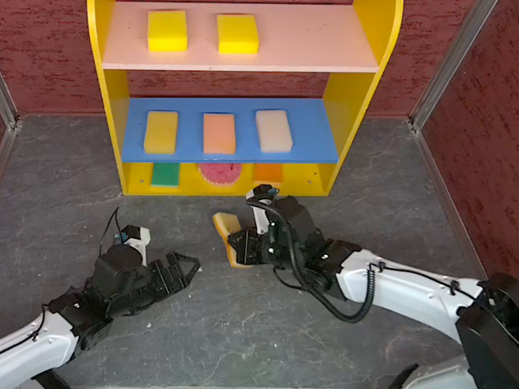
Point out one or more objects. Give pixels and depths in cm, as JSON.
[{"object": "pale pink sponge", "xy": [274, 129], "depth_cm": 99.1}, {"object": "green yellow sponge", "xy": [165, 174], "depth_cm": 107.1}, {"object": "dark yellow sponge", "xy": [161, 135], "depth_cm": 98.0}, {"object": "salmon pink sponge", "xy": [219, 129], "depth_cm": 98.3}, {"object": "smiley face sponge", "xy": [216, 174], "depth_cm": 104.8}]
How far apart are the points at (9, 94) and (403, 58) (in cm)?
108.1
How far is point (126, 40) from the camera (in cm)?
80.7
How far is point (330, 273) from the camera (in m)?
0.617
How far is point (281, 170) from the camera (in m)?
1.105
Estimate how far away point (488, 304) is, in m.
0.487
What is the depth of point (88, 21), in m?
0.697
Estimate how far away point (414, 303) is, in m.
0.529
